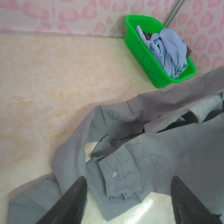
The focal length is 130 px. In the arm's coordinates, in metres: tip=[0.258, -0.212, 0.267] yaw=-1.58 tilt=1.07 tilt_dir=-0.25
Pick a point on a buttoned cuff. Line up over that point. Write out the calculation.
Buttoned cuff: pixel (118, 174)
Where the gripper would land: (81, 192)
Error right in the image ≈ 0.066 m
Error up in the image ≈ 0.031 m
Image right, in the arm's axes = (cos(yaw), sin(yaw)) = (cos(-1.58), sin(-1.58)) = (-0.009, -1.000)
Image up, in the arm's axes = (-sin(yaw), cos(yaw)) = (1.000, -0.009)
Move = error right × image right + error up × image up = 0.066 × (-0.009, -1.000) + 0.031 × (1.000, -0.009) = (0.030, -0.066) m
Goal = tip + move = (0.258, -0.212) + (0.030, -0.066) = (0.288, -0.278) m
Length of the move = √(0.030² + (-0.066)²) = 0.072 m
Lined up to begin with (within 0.02 m)? 0.072 ≥ 0.02, so no
